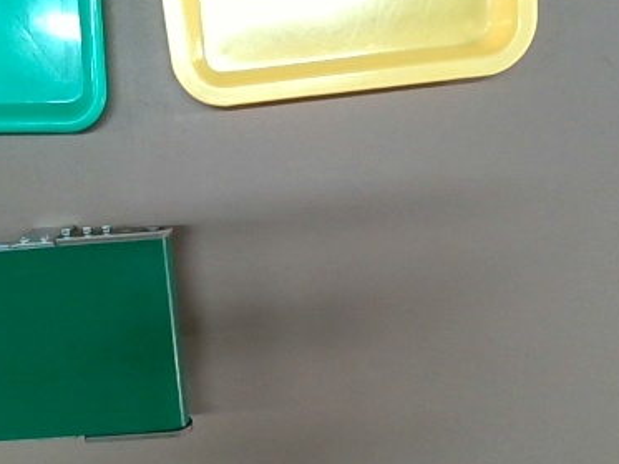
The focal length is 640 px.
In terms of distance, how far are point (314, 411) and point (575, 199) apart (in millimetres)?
279

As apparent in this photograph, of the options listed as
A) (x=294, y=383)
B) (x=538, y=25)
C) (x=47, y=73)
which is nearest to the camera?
(x=47, y=73)

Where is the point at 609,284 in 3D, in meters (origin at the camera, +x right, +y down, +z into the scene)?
(0.251, 0.045, 0.561)

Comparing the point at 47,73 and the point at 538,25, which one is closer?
the point at 47,73

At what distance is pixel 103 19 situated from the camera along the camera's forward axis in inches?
18.76

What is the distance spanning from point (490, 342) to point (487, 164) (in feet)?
0.498

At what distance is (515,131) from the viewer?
20.73 inches

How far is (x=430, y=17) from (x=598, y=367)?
33.1cm

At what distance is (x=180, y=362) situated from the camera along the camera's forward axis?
18.62 inches

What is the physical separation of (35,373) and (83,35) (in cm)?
25.6

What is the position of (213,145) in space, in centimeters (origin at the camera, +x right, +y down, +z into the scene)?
(-7.6, -6.8, 50.5)

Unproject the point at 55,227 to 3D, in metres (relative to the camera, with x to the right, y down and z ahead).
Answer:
(-0.206, -0.004, 0.505)

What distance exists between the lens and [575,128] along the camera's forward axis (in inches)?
20.89

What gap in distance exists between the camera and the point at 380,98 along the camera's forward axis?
1.675 feet

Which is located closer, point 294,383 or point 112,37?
point 112,37

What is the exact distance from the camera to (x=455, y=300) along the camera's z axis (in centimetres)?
55.1

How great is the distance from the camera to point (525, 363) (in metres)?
0.569

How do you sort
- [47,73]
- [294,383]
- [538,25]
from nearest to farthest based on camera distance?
1. [47,73]
2. [538,25]
3. [294,383]

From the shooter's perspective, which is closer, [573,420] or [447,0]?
[447,0]

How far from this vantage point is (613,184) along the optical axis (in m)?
0.543

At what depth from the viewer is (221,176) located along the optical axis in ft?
1.673

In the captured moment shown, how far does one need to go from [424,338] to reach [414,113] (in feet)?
0.619

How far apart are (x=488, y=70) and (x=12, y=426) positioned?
0.446 m
